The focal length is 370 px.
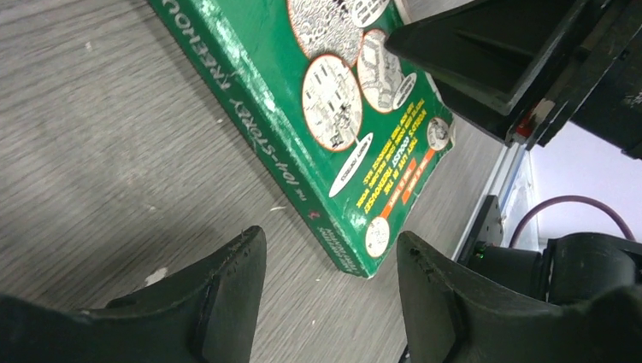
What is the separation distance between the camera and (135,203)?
132mm

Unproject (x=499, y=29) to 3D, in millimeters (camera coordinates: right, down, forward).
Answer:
(86, -73, 176)

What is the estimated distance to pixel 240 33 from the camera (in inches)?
5.43

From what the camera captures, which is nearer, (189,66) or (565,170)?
(189,66)

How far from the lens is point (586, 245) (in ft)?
0.997

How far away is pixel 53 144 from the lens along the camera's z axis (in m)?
0.114

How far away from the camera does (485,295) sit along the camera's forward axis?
7.7 cm

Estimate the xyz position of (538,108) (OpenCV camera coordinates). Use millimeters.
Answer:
(104, -35, 172)

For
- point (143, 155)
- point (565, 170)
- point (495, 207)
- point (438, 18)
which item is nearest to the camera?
point (143, 155)

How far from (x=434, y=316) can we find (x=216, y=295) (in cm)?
5.3

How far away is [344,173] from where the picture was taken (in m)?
0.184

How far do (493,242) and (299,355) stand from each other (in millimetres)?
322

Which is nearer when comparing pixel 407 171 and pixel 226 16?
pixel 226 16

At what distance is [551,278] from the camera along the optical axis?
0.312 meters

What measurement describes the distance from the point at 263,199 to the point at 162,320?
11.6 centimetres

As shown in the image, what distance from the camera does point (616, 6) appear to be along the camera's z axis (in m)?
0.160

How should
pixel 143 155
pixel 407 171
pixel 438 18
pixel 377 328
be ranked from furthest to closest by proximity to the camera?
pixel 377 328, pixel 407 171, pixel 438 18, pixel 143 155

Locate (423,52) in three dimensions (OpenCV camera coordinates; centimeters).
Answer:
(5.5, -6.8, 19.5)

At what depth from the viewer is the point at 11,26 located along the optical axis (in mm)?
107

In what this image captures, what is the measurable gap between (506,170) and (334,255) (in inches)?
15.04

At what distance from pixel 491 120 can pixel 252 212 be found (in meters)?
0.159

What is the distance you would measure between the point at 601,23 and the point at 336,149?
133mm
